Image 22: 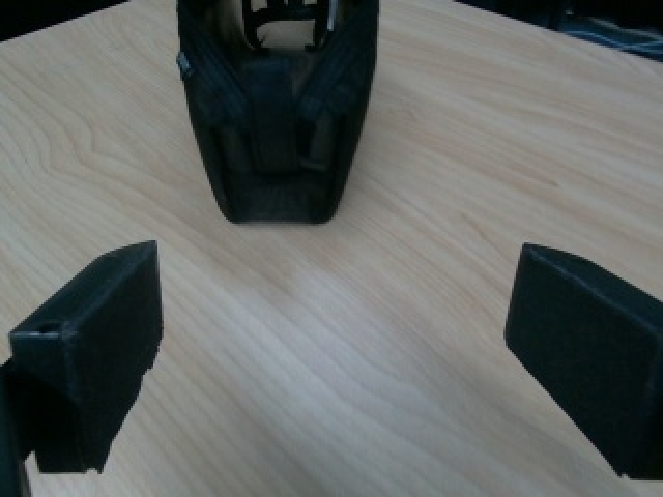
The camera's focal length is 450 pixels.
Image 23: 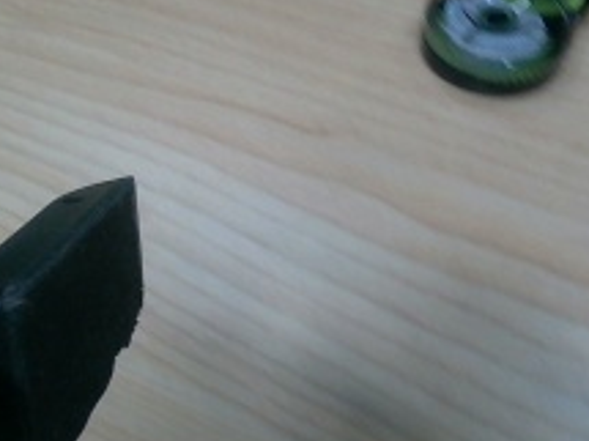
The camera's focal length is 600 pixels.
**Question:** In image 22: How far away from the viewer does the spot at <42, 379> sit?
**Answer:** The spot at <42, 379> has a depth from the camera of 5.9 cm.

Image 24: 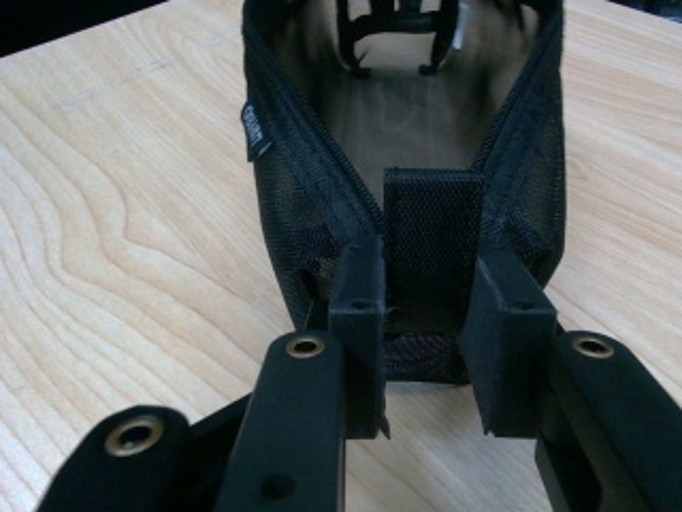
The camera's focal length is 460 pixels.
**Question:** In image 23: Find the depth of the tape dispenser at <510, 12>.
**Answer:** The estimated depth of the tape dispenser at <510, 12> from the camera is 18.9 cm.

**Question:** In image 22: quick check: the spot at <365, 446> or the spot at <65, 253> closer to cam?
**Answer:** Of the spot at <365, 446> and the spot at <65, 253>, the lower depth value goes to the spot at <365, 446>.

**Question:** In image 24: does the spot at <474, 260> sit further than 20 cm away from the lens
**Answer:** no

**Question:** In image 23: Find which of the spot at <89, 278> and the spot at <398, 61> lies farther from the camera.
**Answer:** For the spot at <89, 278> versus the spot at <398, 61>, the deeper object is the spot at <398, 61>.

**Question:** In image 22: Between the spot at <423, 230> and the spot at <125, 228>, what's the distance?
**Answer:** Measured point to point, the spot at <423, 230> and the spot at <125, 228> are 15.1 cm apart.

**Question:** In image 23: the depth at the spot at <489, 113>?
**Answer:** The estimated depth of the spot at <489, 113> from the camera is 18.7 cm.

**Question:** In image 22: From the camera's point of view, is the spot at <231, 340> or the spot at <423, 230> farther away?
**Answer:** Comparing the spot at <231, 340> and the spot at <423, 230>, the more distant object is the spot at <423, 230>.

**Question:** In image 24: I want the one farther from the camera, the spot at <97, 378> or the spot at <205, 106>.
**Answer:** Looking at the spot at <97, 378> and the spot at <205, 106>, the one further back is the spot at <205, 106>.

